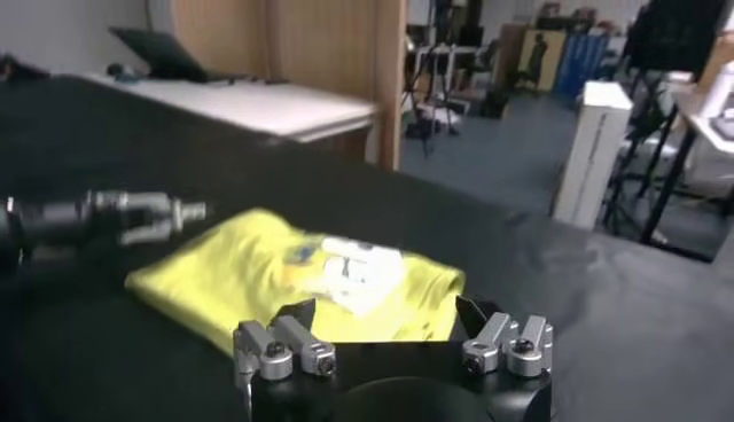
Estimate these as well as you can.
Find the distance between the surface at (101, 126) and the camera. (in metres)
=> 0.91 meters.
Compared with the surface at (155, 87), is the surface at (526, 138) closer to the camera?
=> No.
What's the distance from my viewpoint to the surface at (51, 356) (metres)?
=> 0.32 meters.
